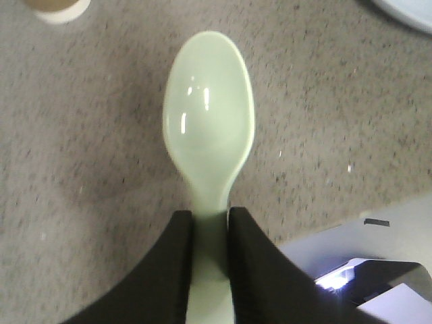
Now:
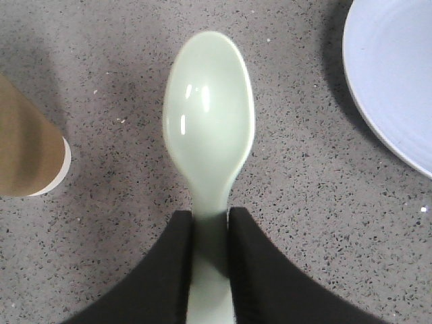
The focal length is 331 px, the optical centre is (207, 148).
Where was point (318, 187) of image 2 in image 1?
[305, 32]
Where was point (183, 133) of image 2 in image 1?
moved
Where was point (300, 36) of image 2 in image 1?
out of view
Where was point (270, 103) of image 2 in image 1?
out of view
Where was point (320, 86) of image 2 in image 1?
out of view
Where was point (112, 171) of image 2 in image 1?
[125, 9]
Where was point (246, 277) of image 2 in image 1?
on the gripper
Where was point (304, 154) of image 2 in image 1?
[295, 6]
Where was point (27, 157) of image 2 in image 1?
out of view
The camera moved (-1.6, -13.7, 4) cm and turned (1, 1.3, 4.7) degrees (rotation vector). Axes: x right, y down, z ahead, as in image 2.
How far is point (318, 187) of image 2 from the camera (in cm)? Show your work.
Same point in image 1: (305, 32)
Lens distortion: small
Corrected for the turn = (305, 32) rotated by (-1, -1.3, -4.7) degrees = (287, 32)
Parallax in y = 32 - 187 = -155 px
Pixels from centre = 32 - 148 = -116 px
Depth = (focal length * move down - pixels from centre * move ahead) / parallax = (331 * (-13.7) - (-116) * 4) / (-155) = (-4534.7 - (-464)) / (-155) = -4070.7 / (-155) = 26.3 cm
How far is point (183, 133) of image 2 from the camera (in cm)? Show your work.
Same point in image 1: it moved, so can't triangulate
Depth: about 12.1 cm
